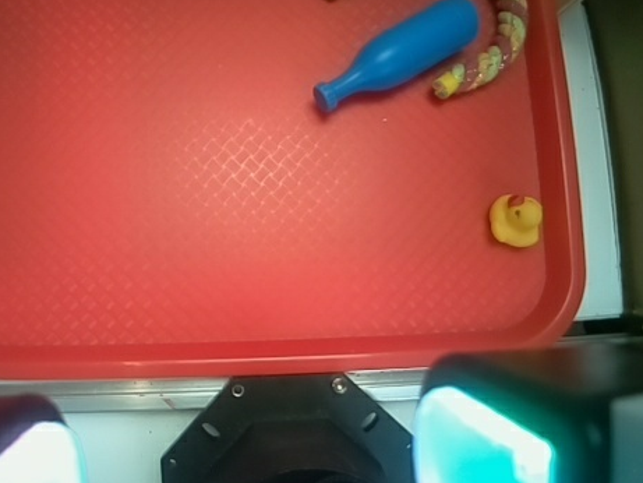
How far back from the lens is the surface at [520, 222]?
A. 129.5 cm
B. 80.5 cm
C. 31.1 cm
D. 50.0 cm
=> C.
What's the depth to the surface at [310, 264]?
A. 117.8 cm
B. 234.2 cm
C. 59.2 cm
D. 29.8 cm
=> D.
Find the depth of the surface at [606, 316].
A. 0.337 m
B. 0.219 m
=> A.
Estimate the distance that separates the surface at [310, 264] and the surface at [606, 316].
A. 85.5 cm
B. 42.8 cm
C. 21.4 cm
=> C.
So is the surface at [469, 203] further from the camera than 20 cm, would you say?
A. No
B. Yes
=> B.
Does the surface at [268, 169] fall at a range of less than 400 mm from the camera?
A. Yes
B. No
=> A.
